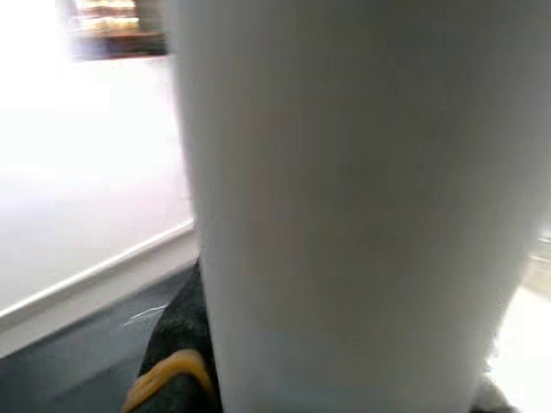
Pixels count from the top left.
Is the gap between the camera and the leg at <362, 206> smaller than 2.8 centimeters? Answer yes or no.
No
camera to the spot at <443, 378> distance pls
(Unit: centimeters)
Around 7 centimeters
What's the straight distance from the spot at <467, 331> over to the leg at <362, 206>, in centimeters?
Around 3 centimeters
between the spot at <348, 358> and the spot at <452, 23> which is further from camera
The spot at <348, 358>
